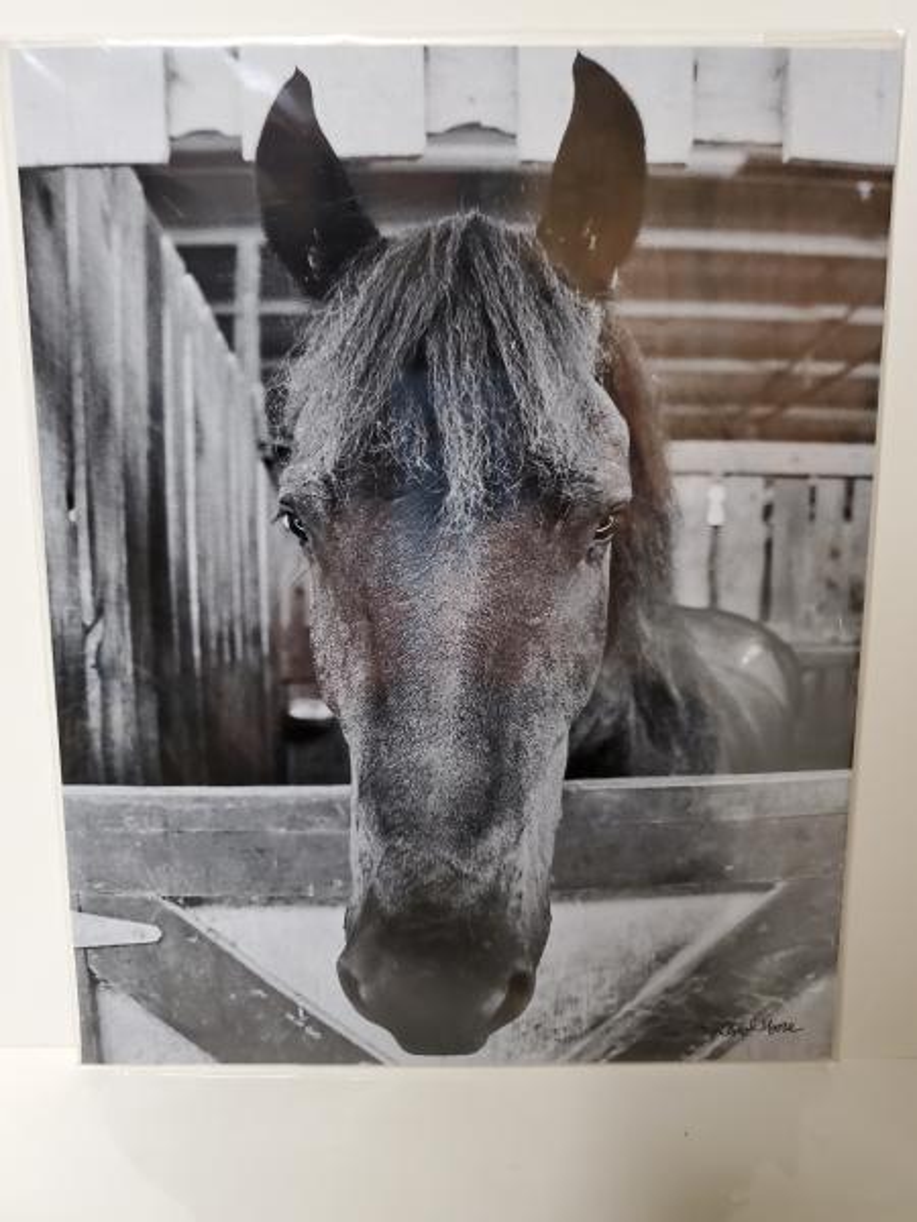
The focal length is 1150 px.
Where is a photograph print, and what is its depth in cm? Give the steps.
Position in the image: (453, 538)
Edges: (453, 1060), (461, 49)
Apparent size = sqrt((461 - 453)^2 + (1060 - 49)^2) = 1011 px
True size: about 26.0 cm
Distance from the camera = focal length * true size / apparent size = 1150 * 26.0 / 1011 = 29.6 cm
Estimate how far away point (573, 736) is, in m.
0.302
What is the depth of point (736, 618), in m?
0.302
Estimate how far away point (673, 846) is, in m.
0.312
